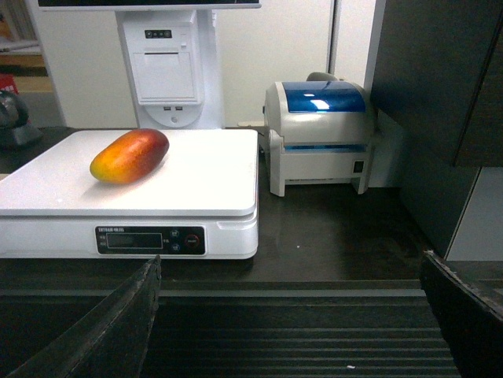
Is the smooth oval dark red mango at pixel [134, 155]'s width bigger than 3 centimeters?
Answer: yes
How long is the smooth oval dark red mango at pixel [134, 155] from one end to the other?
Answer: 11.0 centimeters.
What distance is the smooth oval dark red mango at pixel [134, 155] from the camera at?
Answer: 40.2 centimeters or so.
